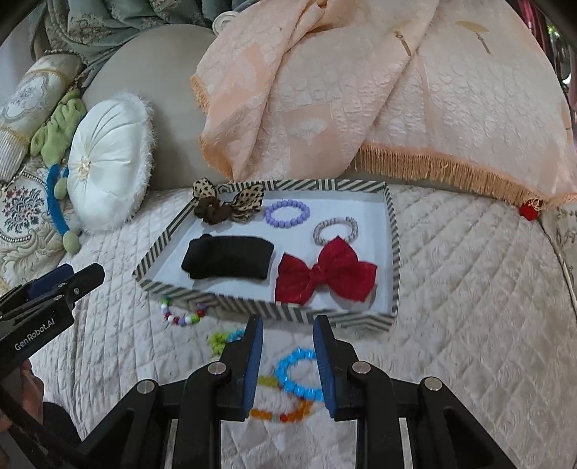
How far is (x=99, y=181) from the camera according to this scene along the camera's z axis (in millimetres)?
433

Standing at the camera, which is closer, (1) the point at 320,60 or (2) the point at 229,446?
(2) the point at 229,446

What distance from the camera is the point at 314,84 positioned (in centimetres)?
34.2

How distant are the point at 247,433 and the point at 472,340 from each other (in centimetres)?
23.6

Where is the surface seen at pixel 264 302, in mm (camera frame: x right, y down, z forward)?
(-21, 62, 211)

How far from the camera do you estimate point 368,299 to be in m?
0.235

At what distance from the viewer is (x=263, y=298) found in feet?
0.858

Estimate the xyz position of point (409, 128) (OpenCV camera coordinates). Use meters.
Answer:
(0.187, -0.171, 0.313)

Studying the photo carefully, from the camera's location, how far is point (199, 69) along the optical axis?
15.78 inches

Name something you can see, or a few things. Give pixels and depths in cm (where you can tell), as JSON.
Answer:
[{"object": "leopard bow", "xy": [228, 207], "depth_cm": 37.4}, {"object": "black pouch", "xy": [230, 257], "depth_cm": 27.7}, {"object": "striped tray", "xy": [394, 259], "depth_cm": 23.9}, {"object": "red bow", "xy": [324, 274], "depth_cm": 24.6}, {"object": "blue bracelet", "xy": [297, 377]}, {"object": "grey hair tie", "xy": [336, 229]}]

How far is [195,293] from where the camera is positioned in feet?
0.793

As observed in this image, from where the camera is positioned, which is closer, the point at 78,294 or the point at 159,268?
the point at 78,294

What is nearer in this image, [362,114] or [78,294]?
[78,294]

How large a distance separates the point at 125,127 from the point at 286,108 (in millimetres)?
372

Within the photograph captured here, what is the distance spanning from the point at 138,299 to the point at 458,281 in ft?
1.435

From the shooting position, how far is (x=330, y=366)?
7.7 cm

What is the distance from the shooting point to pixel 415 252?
0.898 feet

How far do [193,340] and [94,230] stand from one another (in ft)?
1.686
